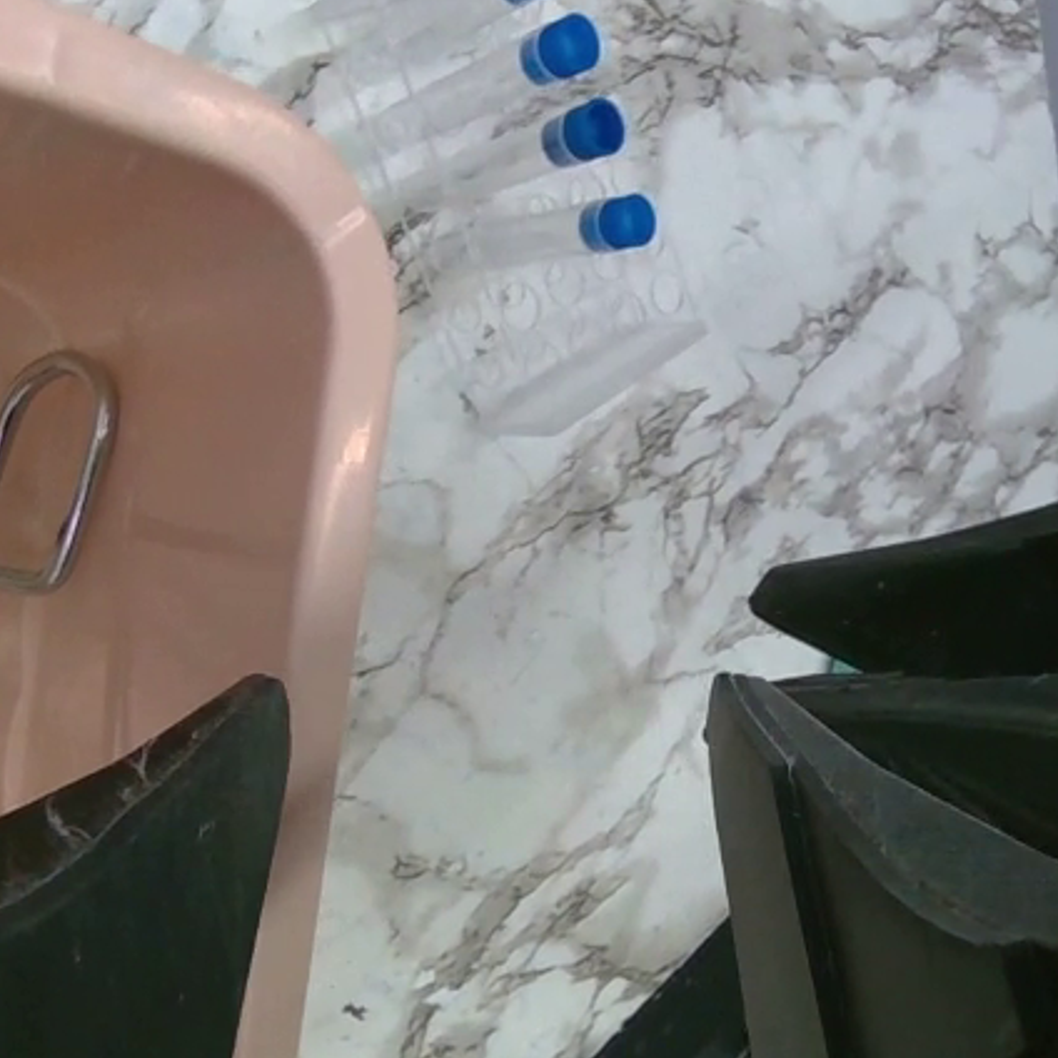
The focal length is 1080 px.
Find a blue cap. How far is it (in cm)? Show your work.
Pixel: (587, 135)
Endpoints: (545, 149), (622, 119)
Size in pixels = √((622 - 545)² + (149 - 119)²) = 83 px
Actual size ≈ 1.9 cm
Depth = focal length × actual size / size in pixels = 1080 × 1.9 / 83 = 24.7 cm
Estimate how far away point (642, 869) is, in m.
0.419
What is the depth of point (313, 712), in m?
0.153
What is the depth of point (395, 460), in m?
0.328
